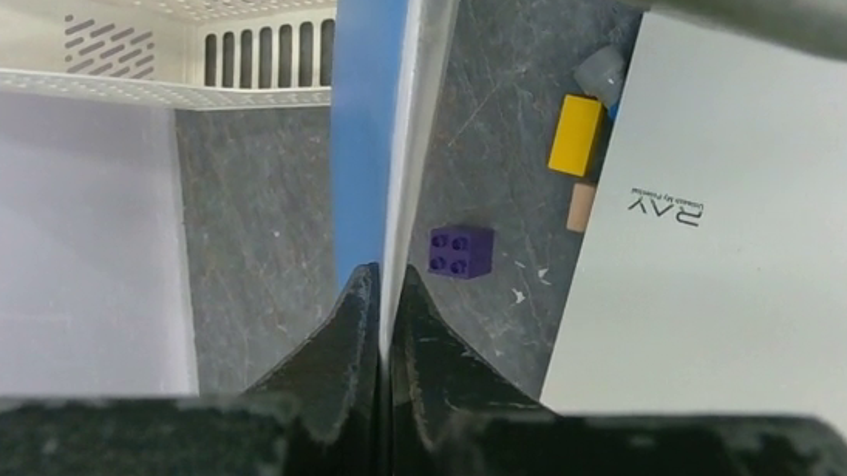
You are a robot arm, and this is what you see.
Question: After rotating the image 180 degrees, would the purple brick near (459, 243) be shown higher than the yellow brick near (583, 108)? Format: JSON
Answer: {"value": "yes"}

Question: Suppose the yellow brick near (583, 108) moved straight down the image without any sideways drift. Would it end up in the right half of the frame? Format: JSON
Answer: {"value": "yes"}

